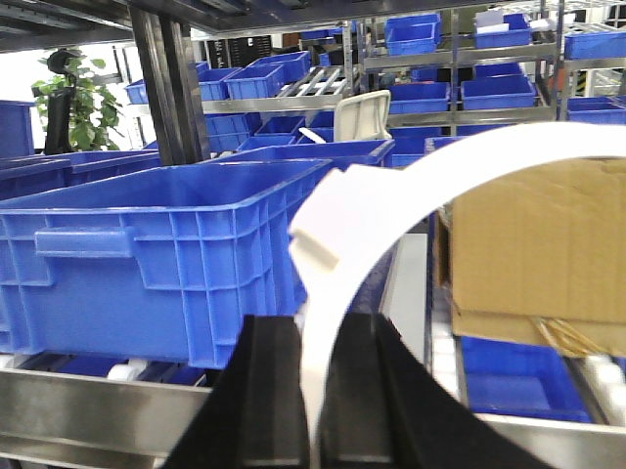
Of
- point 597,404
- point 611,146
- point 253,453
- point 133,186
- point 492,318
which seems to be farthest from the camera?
point 133,186

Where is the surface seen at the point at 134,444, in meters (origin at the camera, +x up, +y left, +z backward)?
(-0.195, 0.155, -0.424)

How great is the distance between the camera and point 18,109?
132.6cm

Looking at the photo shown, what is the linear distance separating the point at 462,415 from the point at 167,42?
3.780 feet

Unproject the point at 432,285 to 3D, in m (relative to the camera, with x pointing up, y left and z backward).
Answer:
(-0.084, -0.155, -0.624)

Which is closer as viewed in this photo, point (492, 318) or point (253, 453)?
point (253, 453)

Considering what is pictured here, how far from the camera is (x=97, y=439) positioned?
0.434 m

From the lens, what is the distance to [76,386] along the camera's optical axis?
42.9 cm

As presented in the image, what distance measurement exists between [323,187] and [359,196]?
16 millimetres

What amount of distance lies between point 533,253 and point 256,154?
2.794ft

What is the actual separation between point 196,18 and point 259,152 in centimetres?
34.0

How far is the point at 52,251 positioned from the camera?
0.458 meters

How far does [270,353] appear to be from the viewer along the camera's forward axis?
0.319ft

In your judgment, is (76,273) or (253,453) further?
(76,273)

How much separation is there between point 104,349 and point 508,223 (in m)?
0.418

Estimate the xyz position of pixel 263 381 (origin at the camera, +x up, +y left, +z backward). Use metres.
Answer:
(-0.030, 0.009, -0.089)

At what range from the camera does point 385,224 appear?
0.105 meters

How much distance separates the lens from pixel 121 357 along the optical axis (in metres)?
0.495

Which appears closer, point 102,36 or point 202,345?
point 202,345

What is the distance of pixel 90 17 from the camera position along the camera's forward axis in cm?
106.9

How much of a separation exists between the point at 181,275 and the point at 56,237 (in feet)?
0.404

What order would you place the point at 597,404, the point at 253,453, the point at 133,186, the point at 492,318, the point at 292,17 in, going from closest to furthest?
the point at 253,453, the point at 597,404, the point at 492,318, the point at 133,186, the point at 292,17

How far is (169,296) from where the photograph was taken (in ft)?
1.538
